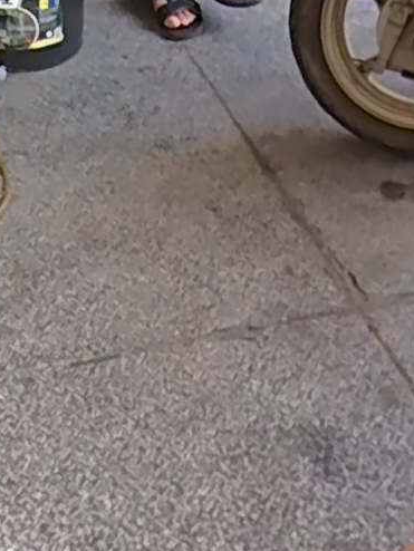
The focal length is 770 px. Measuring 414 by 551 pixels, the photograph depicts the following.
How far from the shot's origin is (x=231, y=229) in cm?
118.8

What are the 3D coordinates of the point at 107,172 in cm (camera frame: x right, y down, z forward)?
(-16.7, -17.3, 127.3)

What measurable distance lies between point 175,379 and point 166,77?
0.756 metres

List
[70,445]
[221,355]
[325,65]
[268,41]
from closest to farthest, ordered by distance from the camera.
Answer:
1. [70,445]
2. [221,355]
3. [325,65]
4. [268,41]

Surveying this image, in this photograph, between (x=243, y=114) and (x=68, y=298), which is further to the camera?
(x=243, y=114)

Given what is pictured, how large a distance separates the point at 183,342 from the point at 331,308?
218 mm

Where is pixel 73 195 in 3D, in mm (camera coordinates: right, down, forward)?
(-215, -128, 1216)

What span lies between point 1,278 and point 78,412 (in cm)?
25.4

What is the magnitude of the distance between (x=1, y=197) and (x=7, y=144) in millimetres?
153

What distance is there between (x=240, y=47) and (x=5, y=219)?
0.732 m

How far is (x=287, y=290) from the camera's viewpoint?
3.610 feet

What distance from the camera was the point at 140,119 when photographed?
1400mm

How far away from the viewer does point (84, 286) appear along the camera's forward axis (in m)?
1.076

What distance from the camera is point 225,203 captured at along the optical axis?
1.231 meters

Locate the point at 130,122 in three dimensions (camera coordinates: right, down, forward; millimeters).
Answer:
(-141, -282, 1390)

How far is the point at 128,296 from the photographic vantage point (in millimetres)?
1068

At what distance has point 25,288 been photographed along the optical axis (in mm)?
1066

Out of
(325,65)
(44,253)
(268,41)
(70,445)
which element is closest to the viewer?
(70,445)

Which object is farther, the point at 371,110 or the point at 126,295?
the point at 371,110

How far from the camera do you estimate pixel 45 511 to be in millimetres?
845

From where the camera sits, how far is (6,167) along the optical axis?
125.4cm

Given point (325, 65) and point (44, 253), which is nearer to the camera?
point (44, 253)

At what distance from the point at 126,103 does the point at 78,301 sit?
0.530 m
